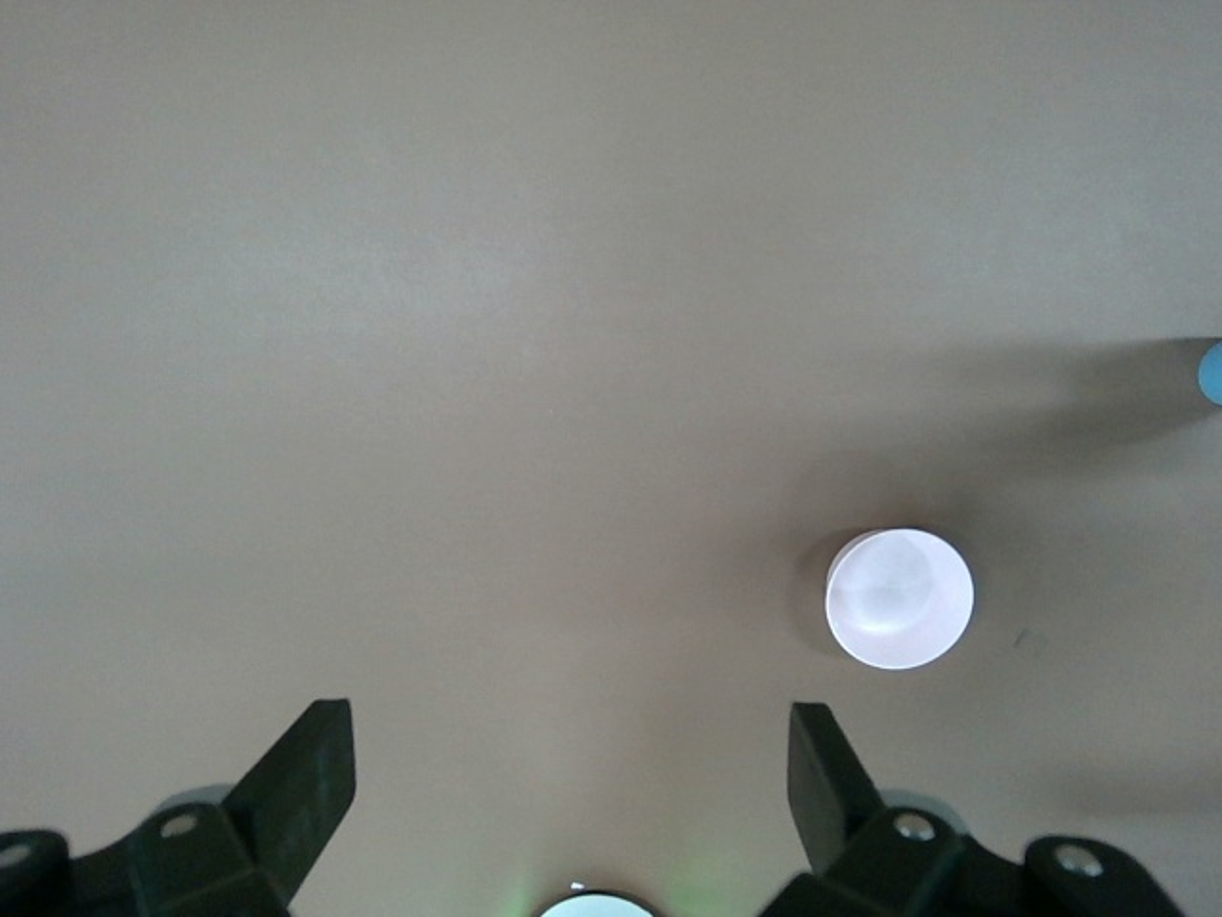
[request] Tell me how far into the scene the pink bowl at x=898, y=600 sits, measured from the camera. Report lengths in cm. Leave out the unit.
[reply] 63.9
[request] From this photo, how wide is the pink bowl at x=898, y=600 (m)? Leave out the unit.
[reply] 0.123
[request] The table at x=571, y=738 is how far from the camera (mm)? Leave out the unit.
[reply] 672
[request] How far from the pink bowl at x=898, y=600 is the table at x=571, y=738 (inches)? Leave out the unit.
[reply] 12.4
